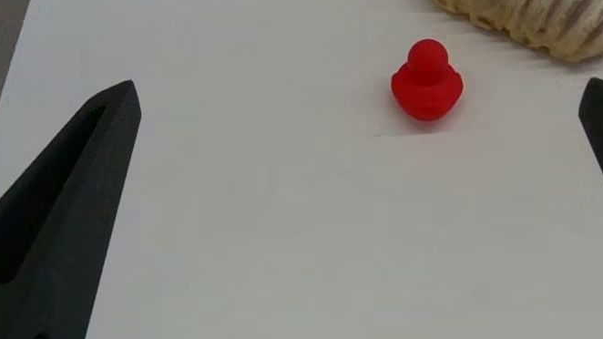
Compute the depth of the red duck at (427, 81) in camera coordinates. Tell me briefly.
The range from the camera to the red duck at (427, 81) is 37.9 centimeters.
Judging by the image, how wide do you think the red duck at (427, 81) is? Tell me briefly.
Side to side, the width of the red duck at (427, 81) is about 4.3 centimeters.
